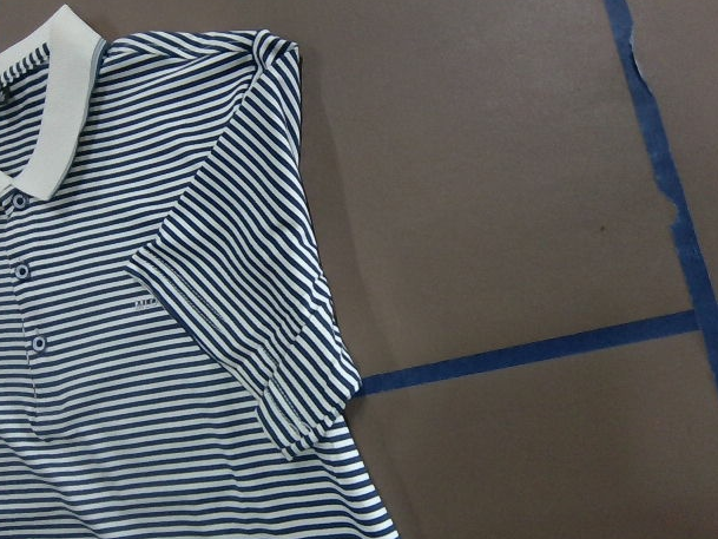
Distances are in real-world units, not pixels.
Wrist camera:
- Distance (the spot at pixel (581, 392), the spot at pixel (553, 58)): 17.0 centimetres
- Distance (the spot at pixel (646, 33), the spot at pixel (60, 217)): 36.7 centimetres
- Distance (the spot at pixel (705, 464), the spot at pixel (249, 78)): 31.5 centimetres
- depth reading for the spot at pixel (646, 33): 26.5 centimetres
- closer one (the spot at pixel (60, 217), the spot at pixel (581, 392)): the spot at pixel (581, 392)
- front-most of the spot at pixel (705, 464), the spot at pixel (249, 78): the spot at pixel (705, 464)
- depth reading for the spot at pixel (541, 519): 27.1 centimetres
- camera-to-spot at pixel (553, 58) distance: 27.8 centimetres
